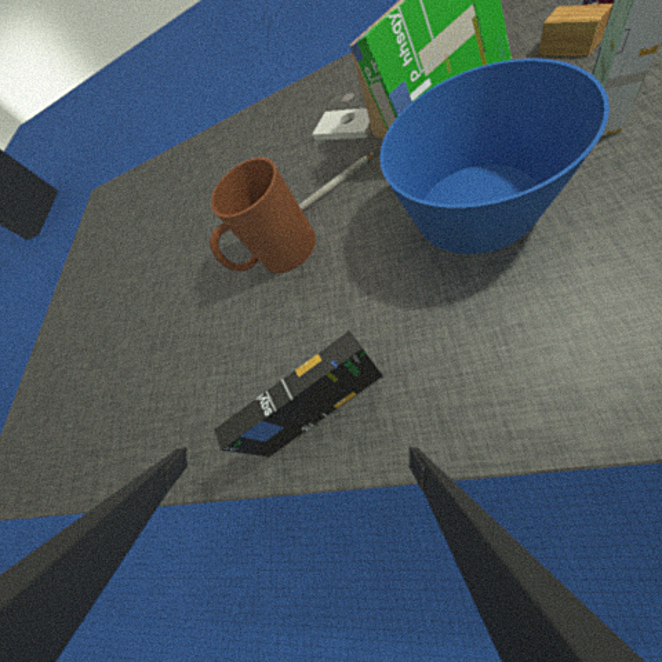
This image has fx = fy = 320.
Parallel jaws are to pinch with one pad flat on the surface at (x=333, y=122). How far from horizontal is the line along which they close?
~89 degrees.
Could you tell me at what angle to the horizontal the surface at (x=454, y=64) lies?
~68 degrees.
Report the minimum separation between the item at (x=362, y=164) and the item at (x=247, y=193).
~8 mm.
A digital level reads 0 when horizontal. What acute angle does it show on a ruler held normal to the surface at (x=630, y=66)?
~0 degrees.
